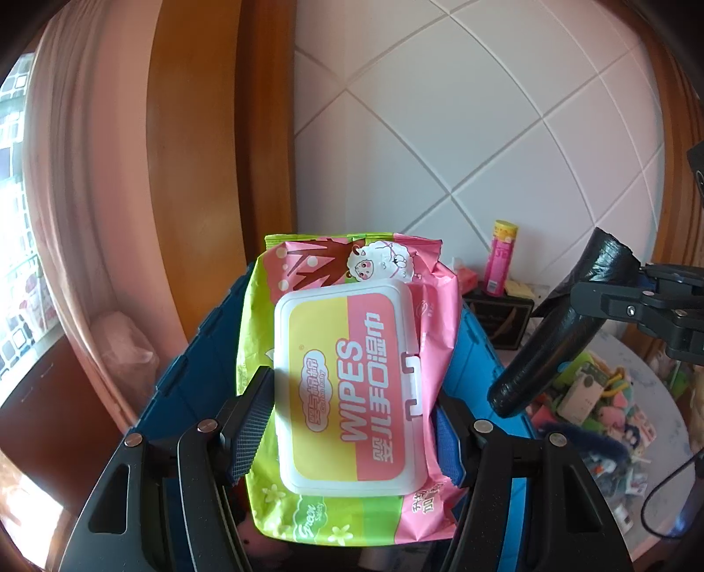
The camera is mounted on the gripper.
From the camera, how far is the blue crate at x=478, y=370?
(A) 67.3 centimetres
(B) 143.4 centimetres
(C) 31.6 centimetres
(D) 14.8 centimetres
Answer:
(C) 31.6 centimetres
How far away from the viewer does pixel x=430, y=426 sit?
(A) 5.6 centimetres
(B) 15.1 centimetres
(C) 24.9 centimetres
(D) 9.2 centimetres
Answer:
(D) 9.2 centimetres
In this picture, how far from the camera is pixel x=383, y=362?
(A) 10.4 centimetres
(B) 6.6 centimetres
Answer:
(A) 10.4 centimetres
